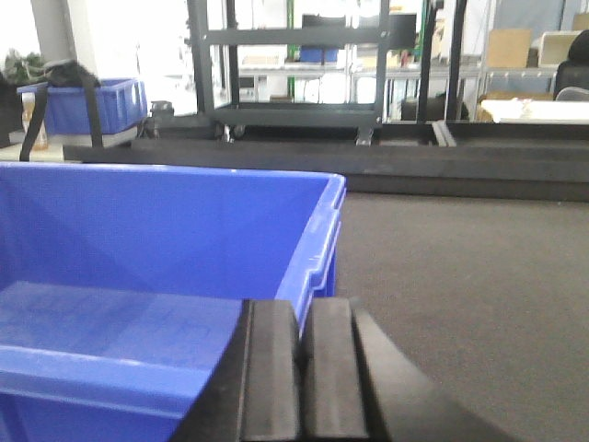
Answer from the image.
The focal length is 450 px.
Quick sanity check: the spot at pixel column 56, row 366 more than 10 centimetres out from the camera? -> yes
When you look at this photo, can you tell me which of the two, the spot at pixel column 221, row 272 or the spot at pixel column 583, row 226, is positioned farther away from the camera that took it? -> spot at pixel column 583, row 226
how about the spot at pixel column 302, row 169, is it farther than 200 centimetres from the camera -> no
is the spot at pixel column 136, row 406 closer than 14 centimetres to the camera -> no
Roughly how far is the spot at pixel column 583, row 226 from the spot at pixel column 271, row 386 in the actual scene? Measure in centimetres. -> 86.4
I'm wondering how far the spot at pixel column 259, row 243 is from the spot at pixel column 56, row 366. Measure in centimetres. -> 33.1
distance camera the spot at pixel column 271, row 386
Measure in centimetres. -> 8.3
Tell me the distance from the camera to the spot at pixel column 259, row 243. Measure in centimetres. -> 54.6
